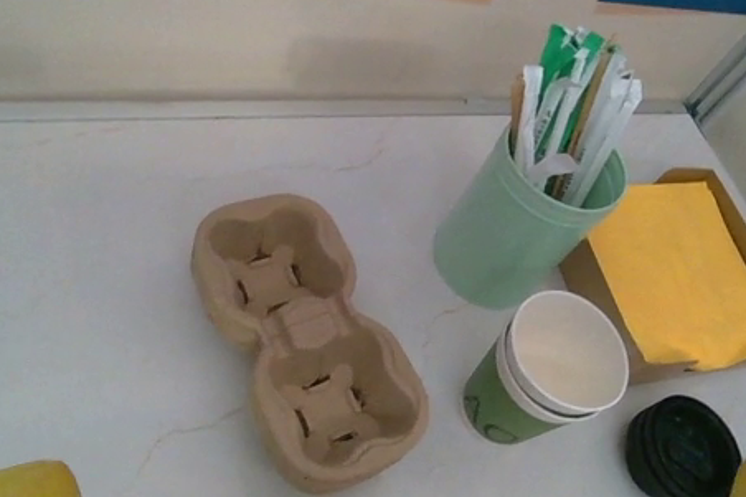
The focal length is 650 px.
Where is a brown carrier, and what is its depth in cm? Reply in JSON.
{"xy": [304, 344], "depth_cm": 43.5}
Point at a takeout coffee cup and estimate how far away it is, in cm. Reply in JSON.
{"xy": [552, 369], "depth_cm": 43.1}
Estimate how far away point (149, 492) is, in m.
0.427
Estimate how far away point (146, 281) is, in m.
0.505
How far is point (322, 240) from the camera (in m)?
0.484
